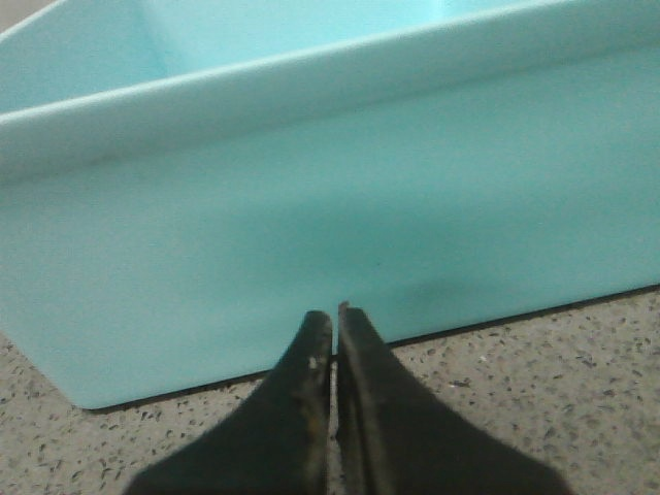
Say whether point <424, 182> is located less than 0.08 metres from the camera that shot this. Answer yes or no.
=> No.
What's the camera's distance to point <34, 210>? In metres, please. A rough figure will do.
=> 0.12 metres.
